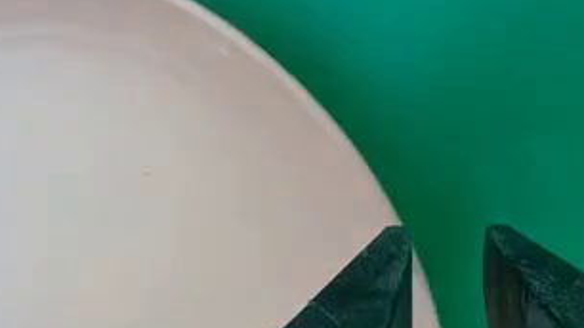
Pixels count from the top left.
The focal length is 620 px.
Question: Camera-to-point at column 191, row 103 range in meters? Answer in JSON.
Answer: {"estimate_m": 0.150}

Question: Camera-to-point at column 520, row 50 range in meters? Answer in JSON.
Answer: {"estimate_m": 0.132}

Question: Camera-to-point at column 94, row 199 range in meters? Answer in JSON.
Answer: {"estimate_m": 0.164}

Question: Camera-to-point at column 100, row 63 range in meters? Answer in JSON.
Answer: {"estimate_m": 0.153}

